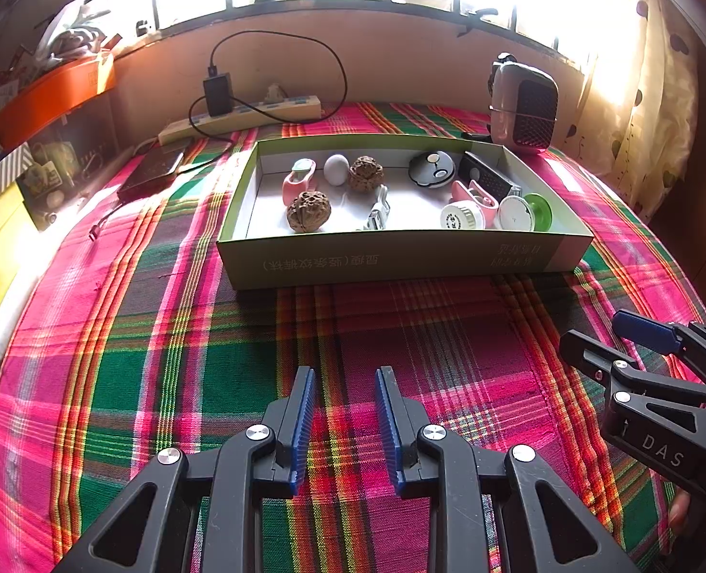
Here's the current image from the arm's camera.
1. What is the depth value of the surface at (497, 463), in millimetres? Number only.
65
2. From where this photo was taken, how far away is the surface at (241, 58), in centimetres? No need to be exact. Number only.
38
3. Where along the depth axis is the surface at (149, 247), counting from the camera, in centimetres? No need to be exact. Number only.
19
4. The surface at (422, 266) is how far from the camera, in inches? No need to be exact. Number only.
6
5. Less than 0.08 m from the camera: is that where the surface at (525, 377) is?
no
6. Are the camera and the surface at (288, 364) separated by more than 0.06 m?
yes
